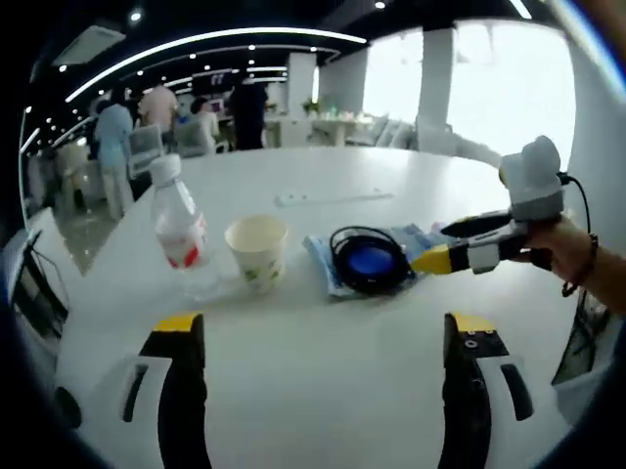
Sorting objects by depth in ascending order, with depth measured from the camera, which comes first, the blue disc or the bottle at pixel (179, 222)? the bottle
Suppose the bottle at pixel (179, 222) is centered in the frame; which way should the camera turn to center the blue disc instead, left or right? right
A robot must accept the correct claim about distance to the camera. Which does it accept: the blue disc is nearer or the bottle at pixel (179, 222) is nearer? the bottle is nearer
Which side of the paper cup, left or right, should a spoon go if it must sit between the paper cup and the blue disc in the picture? right
